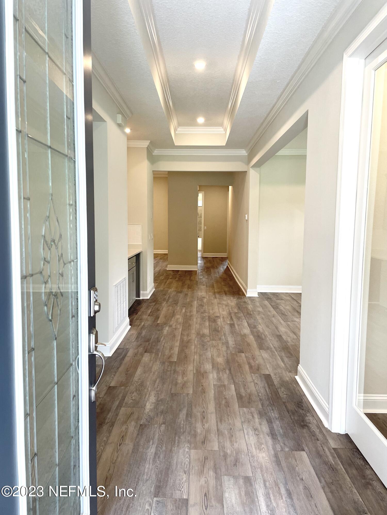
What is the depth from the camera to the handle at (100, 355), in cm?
163.9
